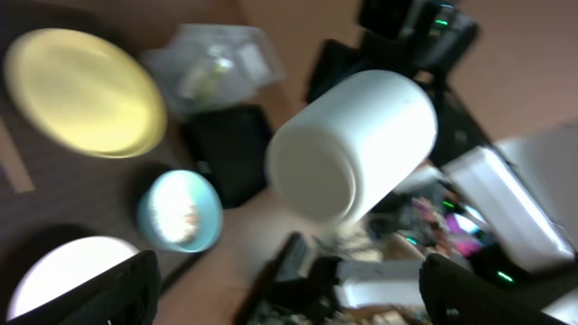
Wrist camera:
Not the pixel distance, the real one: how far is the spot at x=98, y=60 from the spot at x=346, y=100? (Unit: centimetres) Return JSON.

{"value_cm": 41.8}

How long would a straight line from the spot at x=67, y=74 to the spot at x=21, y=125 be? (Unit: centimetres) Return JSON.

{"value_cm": 9.4}

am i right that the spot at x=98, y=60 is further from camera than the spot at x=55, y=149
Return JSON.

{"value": true}

